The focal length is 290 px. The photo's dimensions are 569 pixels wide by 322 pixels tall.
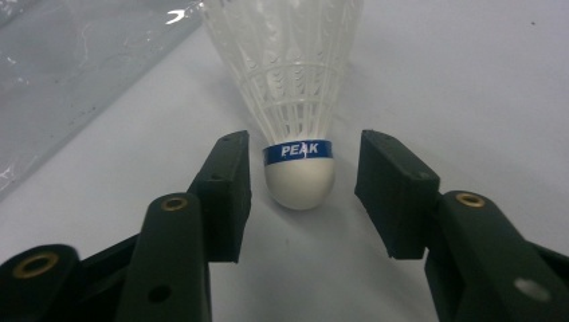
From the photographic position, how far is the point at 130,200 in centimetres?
12.5

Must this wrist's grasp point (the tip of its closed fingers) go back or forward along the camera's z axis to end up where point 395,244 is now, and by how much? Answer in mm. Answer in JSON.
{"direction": "back", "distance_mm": 36}

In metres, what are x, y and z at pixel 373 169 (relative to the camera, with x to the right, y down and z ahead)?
(0.027, 0.003, 0.088)

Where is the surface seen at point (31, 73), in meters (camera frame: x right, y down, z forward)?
(-0.137, -0.048, 0.158)

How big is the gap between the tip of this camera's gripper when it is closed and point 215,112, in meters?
0.056

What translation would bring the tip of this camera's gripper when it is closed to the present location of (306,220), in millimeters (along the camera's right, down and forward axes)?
(0, 17, 2)

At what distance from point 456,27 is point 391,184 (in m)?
0.111

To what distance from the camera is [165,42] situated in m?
0.156

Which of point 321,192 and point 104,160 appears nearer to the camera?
point 321,192

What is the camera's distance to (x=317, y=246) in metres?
0.110

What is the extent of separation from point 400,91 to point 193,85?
0.323 feet

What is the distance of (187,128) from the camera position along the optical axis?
0.445 feet

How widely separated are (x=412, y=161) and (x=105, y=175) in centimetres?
12.6

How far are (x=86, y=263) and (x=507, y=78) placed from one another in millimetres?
167

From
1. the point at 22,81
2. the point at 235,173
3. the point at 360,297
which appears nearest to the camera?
the point at 235,173

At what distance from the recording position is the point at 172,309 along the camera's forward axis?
4.6 centimetres

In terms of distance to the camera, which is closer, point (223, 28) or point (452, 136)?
point (223, 28)

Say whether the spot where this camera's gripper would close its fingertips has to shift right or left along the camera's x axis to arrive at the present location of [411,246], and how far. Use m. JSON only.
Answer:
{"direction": "right", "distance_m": 0.024}

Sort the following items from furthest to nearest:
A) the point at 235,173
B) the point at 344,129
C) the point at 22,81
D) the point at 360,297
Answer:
the point at 22,81, the point at 344,129, the point at 360,297, the point at 235,173

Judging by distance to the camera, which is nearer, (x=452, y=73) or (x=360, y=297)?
(x=360, y=297)

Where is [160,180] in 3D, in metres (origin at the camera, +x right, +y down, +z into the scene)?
(-0.054, 0.009, 0.127)

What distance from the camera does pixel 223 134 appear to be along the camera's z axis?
0.132 m

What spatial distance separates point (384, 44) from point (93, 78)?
5.90 inches

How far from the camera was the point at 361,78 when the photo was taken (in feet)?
0.447

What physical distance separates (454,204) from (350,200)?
50mm

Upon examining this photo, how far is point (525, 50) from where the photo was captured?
0.133 m

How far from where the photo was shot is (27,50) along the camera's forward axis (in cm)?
16.5
